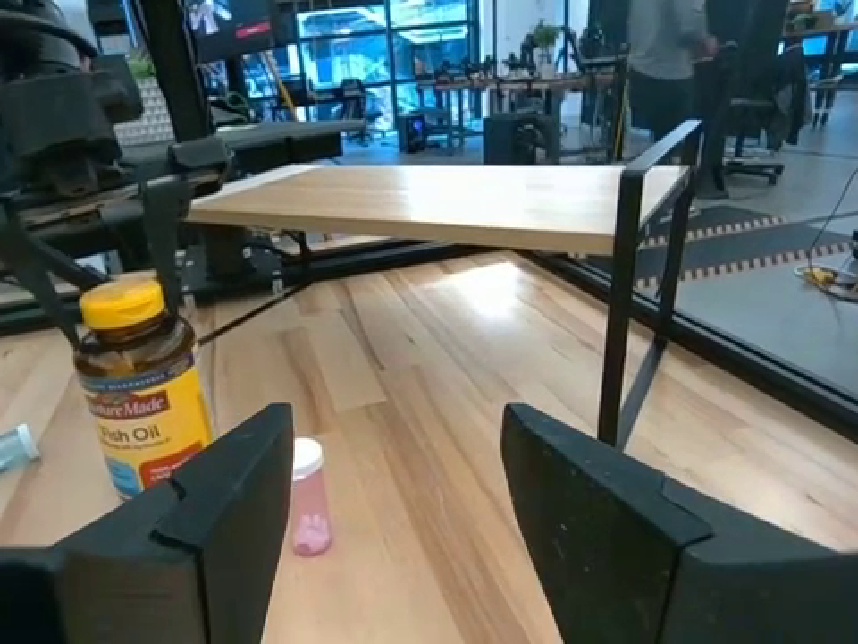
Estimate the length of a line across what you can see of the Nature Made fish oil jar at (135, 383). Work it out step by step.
Physical span: about 5.9 cm
Edge pixels: (87, 400), (193, 365)
Apparent span = sqrt((193 - 87)^2 + (400 - 365)^2) = 112 px
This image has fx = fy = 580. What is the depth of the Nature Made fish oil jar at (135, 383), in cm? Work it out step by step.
Depth = focal length * physical span / apparent span = 580 * 5.9 / 112 = 30.6 cm
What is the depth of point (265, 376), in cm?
51.2
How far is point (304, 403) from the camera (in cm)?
46.3
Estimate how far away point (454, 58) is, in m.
4.653
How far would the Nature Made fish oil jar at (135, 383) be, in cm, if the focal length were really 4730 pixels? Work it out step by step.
Depth = focal length * physical span / apparent span = 4730 * 5.9 / 112 = 249.2 cm
